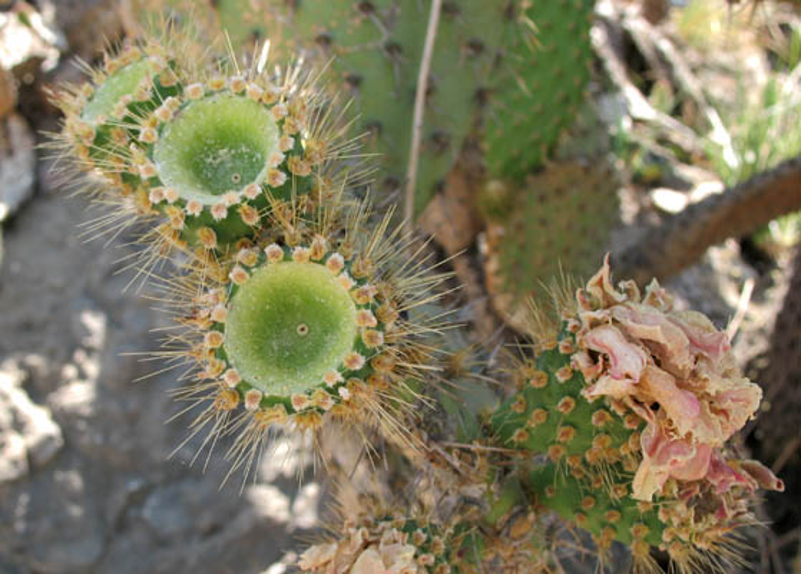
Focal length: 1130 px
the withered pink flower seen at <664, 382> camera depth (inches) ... 9.1
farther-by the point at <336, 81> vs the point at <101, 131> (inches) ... 2.8
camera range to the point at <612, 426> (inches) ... 9.9
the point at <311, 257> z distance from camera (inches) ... 8.9
